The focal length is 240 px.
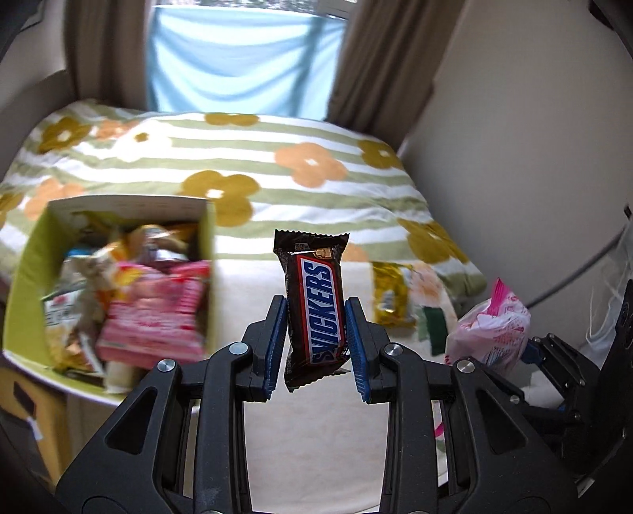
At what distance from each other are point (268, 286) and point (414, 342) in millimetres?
249

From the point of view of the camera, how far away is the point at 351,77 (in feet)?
3.132

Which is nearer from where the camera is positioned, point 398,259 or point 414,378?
point 414,378

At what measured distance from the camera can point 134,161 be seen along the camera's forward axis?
63.8 cm

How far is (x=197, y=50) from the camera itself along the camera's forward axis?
0.763 metres

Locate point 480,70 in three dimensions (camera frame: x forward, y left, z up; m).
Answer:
(0.624, -0.662, 0.694)

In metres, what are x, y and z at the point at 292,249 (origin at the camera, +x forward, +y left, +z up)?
(0.118, 0.011, -0.003)

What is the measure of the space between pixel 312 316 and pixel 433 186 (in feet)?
3.540

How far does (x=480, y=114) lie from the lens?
69.2 centimetres

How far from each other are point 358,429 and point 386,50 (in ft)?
4.296

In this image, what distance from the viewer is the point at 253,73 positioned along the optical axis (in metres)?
0.944

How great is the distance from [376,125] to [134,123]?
1.191m

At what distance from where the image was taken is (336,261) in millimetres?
118

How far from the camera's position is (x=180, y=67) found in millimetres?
797

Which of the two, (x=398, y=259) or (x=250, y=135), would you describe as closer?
(x=398, y=259)

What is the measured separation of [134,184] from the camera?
591 mm

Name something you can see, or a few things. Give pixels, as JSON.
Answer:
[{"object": "green box", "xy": [34, 253]}]

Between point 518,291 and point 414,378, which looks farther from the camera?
point 518,291
